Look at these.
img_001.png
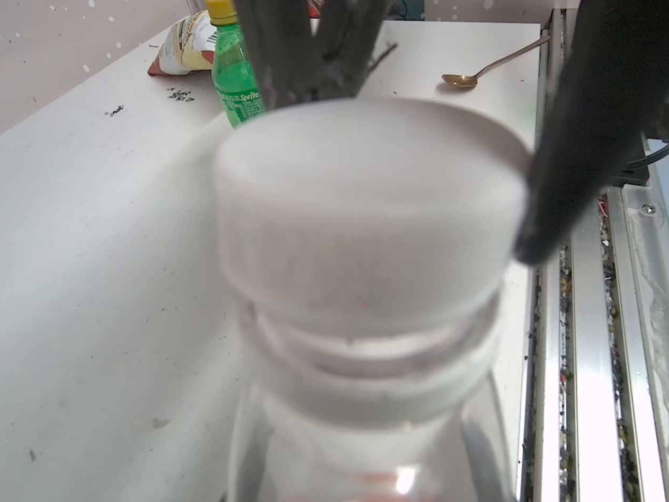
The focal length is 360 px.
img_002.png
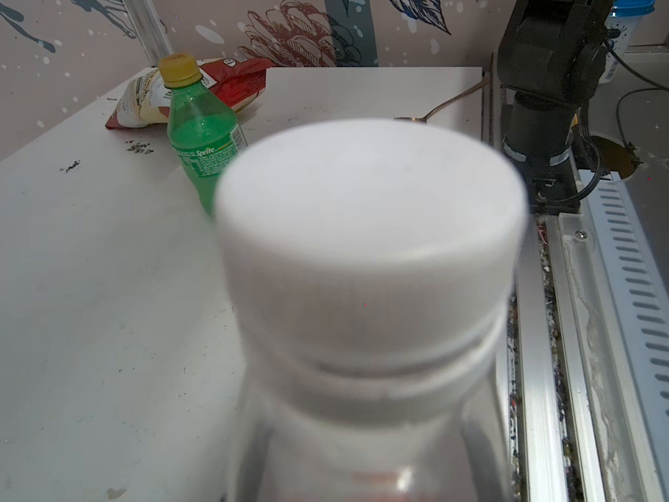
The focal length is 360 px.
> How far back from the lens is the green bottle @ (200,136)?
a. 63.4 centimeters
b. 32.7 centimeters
b.
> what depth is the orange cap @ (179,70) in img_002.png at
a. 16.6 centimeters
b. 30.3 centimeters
b.
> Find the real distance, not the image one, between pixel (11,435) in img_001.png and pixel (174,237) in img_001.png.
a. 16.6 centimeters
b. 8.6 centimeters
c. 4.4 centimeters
a.
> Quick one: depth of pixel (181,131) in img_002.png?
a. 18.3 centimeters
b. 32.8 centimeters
b.
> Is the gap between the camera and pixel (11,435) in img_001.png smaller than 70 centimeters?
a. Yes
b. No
a.
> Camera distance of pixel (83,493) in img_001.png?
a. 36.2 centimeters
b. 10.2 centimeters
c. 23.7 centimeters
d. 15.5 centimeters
c.
